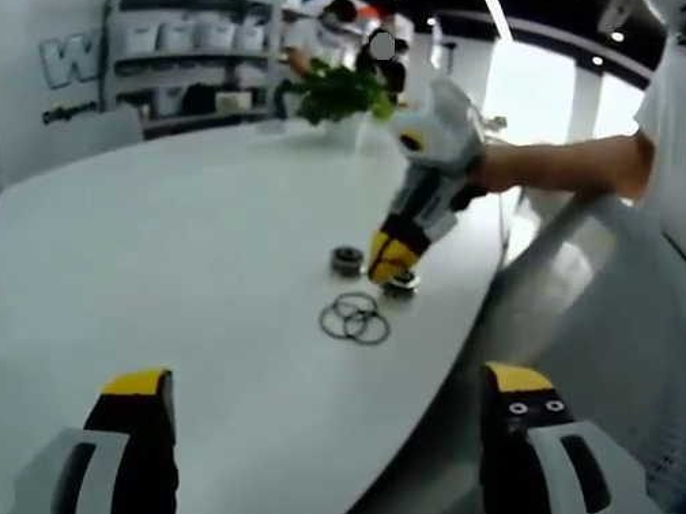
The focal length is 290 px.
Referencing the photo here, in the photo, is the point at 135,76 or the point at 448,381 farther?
the point at 135,76

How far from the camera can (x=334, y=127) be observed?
35.80 inches

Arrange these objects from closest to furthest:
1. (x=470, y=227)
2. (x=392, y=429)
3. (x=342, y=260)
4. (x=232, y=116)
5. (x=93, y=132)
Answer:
(x=392, y=429) → (x=342, y=260) → (x=470, y=227) → (x=93, y=132) → (x=232, y=116)

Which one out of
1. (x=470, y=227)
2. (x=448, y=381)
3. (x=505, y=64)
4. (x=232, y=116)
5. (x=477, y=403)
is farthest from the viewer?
(x=505, y=64)

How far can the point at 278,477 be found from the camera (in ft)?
0.473

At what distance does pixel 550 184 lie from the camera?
27.5 cm

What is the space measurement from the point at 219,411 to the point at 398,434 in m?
0.131

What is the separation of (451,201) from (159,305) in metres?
0.302

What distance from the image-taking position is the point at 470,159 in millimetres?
241

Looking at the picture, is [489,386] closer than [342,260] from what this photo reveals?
Yes

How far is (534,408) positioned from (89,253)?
18.65 inches

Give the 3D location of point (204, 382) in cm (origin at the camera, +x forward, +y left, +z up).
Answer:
(19.4, 10.6, -10.2)

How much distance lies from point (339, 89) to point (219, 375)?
0.861 meters

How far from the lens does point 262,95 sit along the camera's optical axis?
8.843 feet

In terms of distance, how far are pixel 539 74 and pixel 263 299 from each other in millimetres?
5408

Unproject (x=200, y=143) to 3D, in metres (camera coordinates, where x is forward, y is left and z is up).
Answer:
(0.851, 0.485, 0.387)

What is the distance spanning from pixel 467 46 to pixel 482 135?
5.524m

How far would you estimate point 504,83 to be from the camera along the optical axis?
12.213 feet

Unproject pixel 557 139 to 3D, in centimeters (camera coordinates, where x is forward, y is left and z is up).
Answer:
(350.1, -358.2, 182.7)

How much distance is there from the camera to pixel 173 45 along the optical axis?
1390 mm

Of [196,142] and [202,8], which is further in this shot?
[202,8]

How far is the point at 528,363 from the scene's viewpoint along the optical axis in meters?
0.200

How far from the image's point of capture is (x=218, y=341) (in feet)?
0.758
